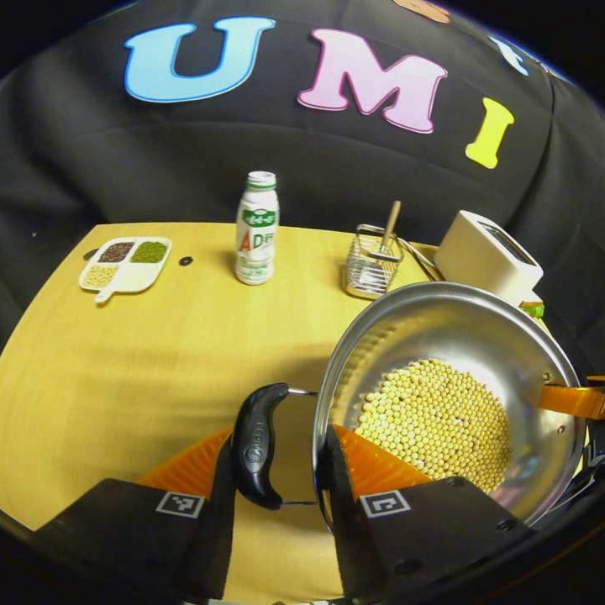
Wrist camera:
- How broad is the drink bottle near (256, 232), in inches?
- about 2.4in
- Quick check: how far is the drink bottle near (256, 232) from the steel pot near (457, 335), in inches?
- about 12.1in
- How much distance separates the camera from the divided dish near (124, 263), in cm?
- about 43.4cm
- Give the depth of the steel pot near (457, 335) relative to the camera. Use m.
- about 0.227m
